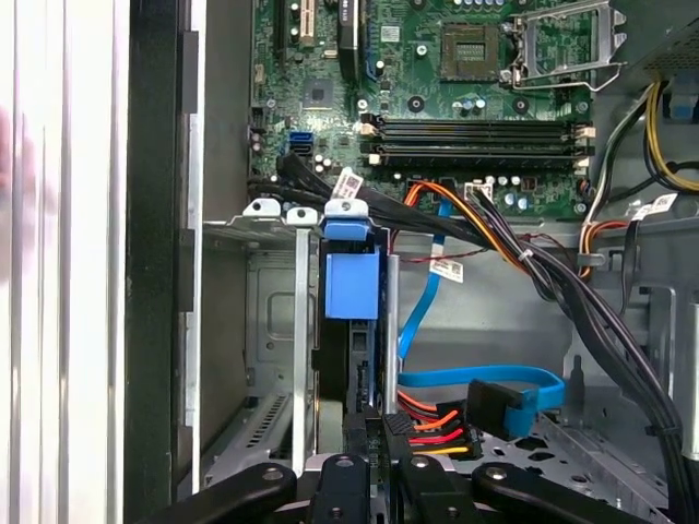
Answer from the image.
checking depth order, the spot at (445, 47) or the spot at (193, 188) nearer the camera?
1) the spot at (445, 47)
2) the spot at (193, 188)
2

checking depth order, the spot at (596, 297) or the spot at (179, 441) nearer the camera?
1) the spot at (179, 441)
2) the spot at (596, 297)
1

checking depth order, the spot at (326, 281) or the spot at (620, 277) nearer the camera?
1) the spot at (326, 281)
2) the spot at (620, 277)
1

Work out how far the spot at (535, 346) is from the camera's viewpoint.
1) 32.7 centimeters
2) 63.5 centimeters
1

Report the point-to-point distance between the spot at (596, 297) and the spot at (326, 281).
1) 15.6 centimeters
2) 9.9 centimeters
1

I want to know how far the spot at (535, 346) is from the spot at (193, 188).
1) 47.8 centimeters
2) 27.4 centimeters
2

